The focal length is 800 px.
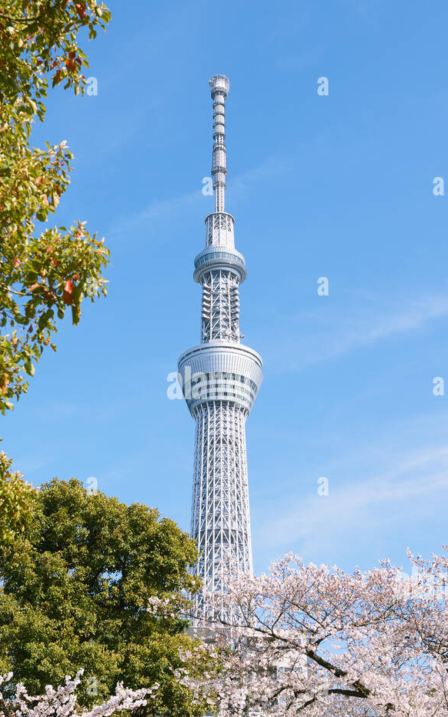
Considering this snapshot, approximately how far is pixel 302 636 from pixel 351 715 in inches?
65.8

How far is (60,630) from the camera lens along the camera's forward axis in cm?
1813

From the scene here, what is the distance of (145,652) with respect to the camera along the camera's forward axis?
59.2 ft

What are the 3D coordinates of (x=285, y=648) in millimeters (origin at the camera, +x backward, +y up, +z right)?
(-12112, -4487, 959)

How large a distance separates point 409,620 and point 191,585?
916 cm

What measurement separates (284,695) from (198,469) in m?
65.1

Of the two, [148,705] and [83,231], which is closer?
[83,231]

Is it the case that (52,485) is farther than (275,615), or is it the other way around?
(52,485)

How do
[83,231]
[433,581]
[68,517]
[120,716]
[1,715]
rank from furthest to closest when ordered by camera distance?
[68,517] → [120,716] → [433,581] → [1,715] → [83,231]

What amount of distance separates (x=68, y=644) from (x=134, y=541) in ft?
10.7

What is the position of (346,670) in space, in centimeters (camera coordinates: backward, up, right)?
(-1138, -453, 177)

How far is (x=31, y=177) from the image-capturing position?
24.0 feet

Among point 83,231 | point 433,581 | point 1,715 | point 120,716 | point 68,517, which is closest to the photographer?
point 83,231

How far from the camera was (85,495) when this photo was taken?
20.5 m

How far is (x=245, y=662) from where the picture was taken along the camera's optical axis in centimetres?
1259

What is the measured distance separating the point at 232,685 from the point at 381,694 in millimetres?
3360

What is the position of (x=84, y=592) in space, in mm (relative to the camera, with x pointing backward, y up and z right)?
(-19192, -5729, -3419)

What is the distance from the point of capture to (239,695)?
10.7 metres

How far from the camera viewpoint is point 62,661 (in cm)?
1708

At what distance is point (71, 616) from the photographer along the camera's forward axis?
1844cm

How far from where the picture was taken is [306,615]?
41.8ft

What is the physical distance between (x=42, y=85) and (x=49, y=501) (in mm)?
14181

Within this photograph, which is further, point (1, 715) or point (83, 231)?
point (1, 715)
